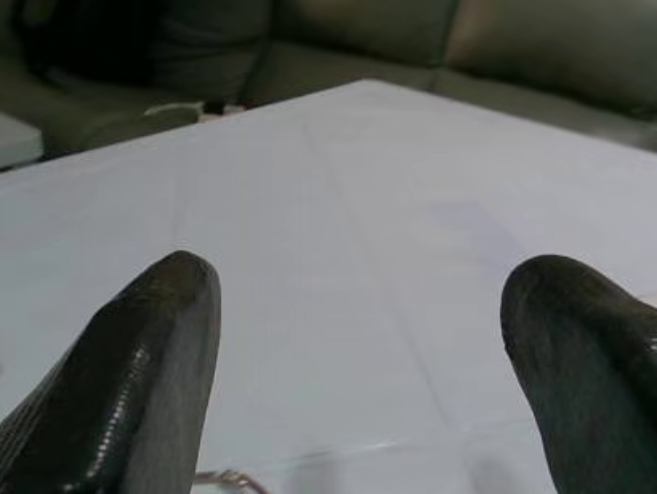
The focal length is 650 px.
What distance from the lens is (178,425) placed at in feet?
0.242

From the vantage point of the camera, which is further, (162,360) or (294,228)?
(294,228)

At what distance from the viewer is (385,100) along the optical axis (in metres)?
0.741

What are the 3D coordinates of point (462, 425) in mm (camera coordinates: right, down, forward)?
(48, 65, 235)

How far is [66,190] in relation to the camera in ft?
1.234

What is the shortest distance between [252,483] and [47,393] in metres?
0.145

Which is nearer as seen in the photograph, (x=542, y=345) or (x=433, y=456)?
(x=542, y=345)

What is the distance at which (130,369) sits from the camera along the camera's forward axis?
6.5 cm

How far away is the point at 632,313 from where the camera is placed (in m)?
0.075

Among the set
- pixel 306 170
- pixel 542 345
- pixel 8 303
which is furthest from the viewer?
pixel 306 170

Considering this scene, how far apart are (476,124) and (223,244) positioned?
0.472 metres

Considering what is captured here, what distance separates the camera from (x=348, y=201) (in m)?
0.423

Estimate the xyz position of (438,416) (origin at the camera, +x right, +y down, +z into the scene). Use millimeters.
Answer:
(40, 63, 238)

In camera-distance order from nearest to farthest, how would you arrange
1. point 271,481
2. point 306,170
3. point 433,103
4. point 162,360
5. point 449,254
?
point 162,360
point 271,481
point 449,254
point 306,170
point 433,103

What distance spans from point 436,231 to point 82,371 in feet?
1.129

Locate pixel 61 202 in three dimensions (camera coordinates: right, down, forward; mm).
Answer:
(-150, -25, 360)

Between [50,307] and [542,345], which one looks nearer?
[542,345]

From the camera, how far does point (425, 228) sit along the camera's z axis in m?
0.399

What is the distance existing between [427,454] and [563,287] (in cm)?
14.7

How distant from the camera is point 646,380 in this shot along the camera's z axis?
6.6cm

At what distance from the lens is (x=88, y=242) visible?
32.2 centimetres

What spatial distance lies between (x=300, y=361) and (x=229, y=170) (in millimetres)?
217

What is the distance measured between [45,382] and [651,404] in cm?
6.1
